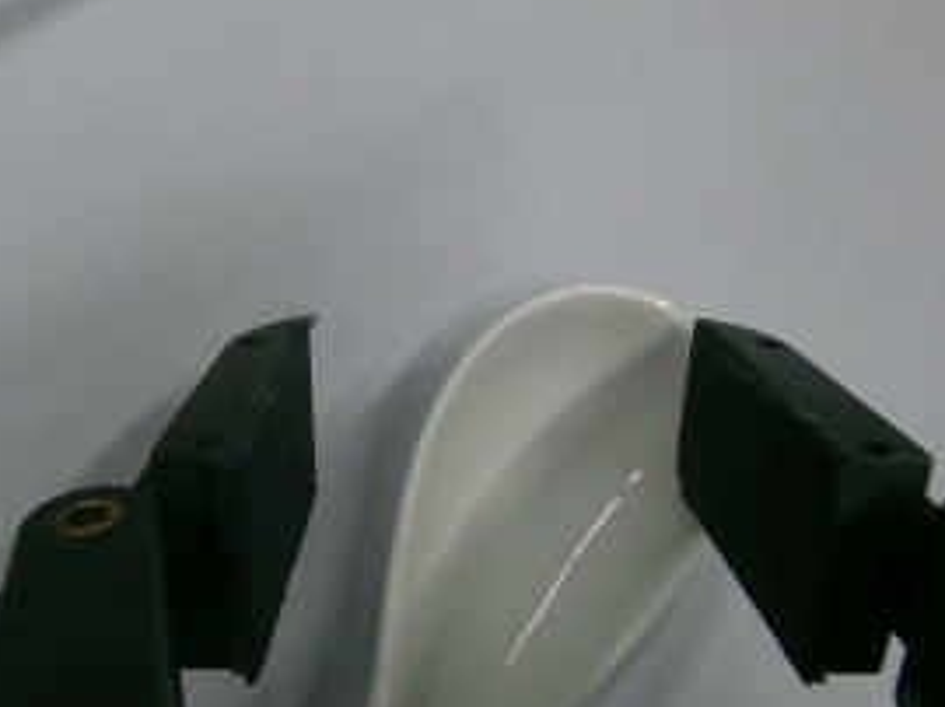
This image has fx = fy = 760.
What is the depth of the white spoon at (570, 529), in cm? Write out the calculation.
True span ≈ 4.0 cm
Endpoints: (401, 502), (702, 550)
Apparent span = sqrt((702 - 401)^2 + (550 - 502)^2) = 305 px
Distance from the camera = focal length * true span / apparent span = 760 * 4.0 / 305 = 10.0 cm
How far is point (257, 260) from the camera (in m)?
0.127
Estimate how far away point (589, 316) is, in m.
0.111
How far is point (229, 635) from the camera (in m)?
0.069
